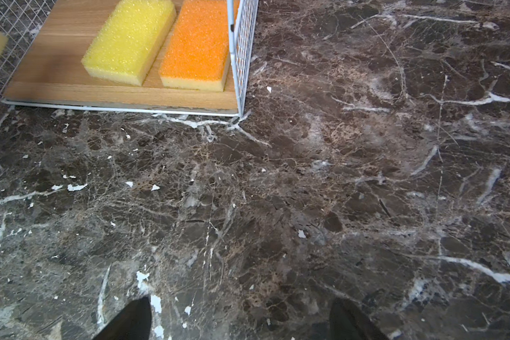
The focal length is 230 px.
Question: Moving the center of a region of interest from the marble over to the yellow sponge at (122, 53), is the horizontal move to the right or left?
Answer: Left.

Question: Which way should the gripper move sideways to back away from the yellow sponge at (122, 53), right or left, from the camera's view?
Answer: Right.

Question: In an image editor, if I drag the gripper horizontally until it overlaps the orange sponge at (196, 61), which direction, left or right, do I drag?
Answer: Left.

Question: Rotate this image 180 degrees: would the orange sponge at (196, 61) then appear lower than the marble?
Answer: Yes.

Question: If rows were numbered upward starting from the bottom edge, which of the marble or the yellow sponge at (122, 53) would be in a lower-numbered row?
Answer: The marble.

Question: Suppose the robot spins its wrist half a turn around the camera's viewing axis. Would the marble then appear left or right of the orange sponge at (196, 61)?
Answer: Left.

